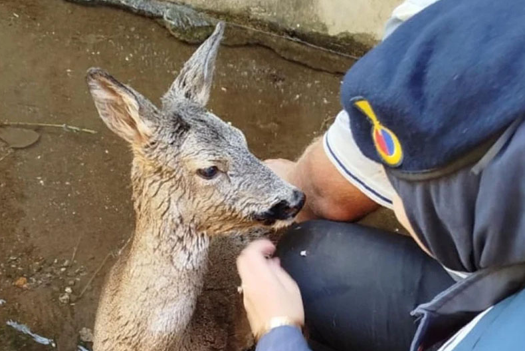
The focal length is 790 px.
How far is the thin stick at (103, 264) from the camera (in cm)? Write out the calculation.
Edges: (131, 236), (76, 297)
True span ≈ 30.4 cm
Span in pixels = √((131 − 76)² + (297 − 236)²) = 82 px
Depth = focal length × true span ÷ span in pixels = 790 × 30.4 ÷ 82 = 292.9 cm
